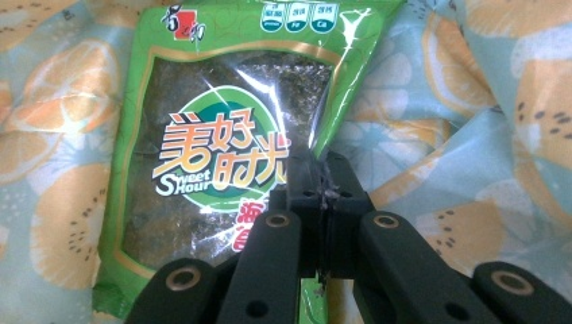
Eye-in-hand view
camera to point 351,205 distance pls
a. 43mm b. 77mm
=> b
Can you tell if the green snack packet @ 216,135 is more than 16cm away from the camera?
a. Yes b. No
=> b
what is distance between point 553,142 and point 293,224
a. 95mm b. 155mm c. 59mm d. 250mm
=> c
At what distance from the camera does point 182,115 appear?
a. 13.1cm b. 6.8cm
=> a
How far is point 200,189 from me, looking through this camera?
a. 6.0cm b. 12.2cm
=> b
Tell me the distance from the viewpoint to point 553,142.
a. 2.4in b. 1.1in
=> a
